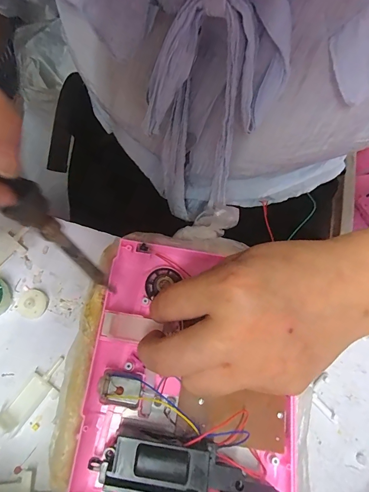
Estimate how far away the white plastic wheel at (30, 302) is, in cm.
25.5
